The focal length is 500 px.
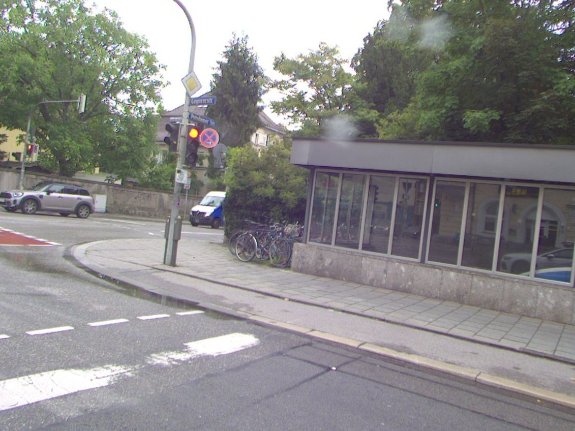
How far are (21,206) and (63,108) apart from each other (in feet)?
32.2

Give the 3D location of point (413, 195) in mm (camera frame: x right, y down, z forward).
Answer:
(3682, -545, 14558)

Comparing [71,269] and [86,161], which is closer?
[71,269]

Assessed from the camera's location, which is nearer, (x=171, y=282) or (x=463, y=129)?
(x=171, y=282)

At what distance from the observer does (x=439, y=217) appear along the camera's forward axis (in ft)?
46.2

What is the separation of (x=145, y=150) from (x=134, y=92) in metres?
4.12

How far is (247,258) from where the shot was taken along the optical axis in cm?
1344

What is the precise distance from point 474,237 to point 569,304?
4.86 m

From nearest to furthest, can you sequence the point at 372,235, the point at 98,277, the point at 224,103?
1. the point at 98,277
2. the point at 372,235
3. the point at 224,103

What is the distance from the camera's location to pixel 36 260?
1005 centimetres

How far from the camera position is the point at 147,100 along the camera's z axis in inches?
1393

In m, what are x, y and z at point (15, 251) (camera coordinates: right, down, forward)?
(-5.79, 0.75, 10.91)

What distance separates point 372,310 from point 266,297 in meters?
1.87

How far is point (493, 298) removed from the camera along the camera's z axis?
9488 millimetres

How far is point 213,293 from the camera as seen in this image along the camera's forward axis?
8643mm

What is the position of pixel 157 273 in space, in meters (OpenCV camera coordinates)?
(-2.54, 1.10, 9.95)

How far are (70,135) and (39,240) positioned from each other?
18936mm

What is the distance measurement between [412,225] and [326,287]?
17.1ft

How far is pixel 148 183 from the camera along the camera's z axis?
38204 millimetres

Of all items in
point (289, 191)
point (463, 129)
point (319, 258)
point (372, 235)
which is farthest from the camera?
point (289, 191)

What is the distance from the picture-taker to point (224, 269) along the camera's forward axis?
1130cm

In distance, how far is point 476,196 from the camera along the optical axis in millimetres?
13555

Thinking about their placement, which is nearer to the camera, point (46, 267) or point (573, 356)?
point (573, 356)
